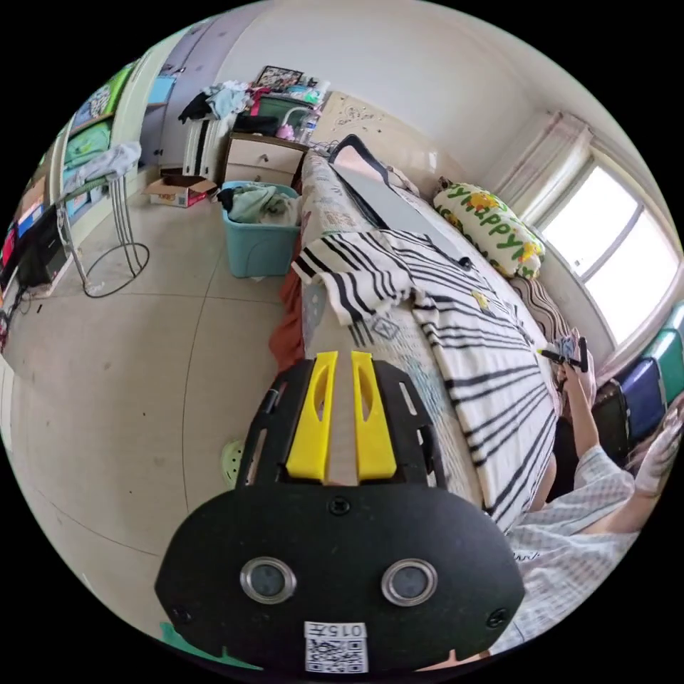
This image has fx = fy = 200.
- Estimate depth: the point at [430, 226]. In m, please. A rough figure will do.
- 0.78 m.
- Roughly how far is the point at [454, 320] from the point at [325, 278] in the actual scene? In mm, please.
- 214 mm.
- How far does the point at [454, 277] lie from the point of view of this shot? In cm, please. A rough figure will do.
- 42 cm.
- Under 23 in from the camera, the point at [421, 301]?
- Yes.
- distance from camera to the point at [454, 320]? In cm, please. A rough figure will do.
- 30 cm.
